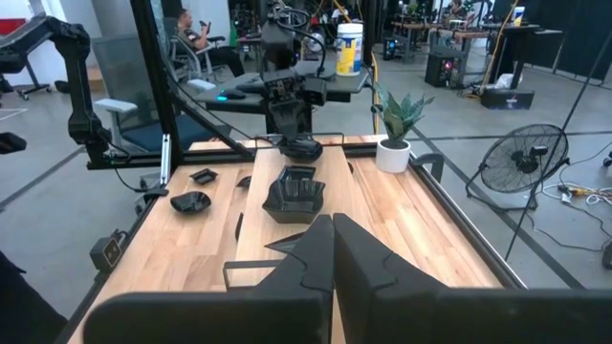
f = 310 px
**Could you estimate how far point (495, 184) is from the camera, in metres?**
About 2.146 m from the camera.

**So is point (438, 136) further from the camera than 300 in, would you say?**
no

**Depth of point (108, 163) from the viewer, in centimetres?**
Estimated at 96.6 cm.

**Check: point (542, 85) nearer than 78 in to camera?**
no

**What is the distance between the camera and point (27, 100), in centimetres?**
The depth is 456.5 cm.

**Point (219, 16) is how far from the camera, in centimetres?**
It's 476.0 cm away.

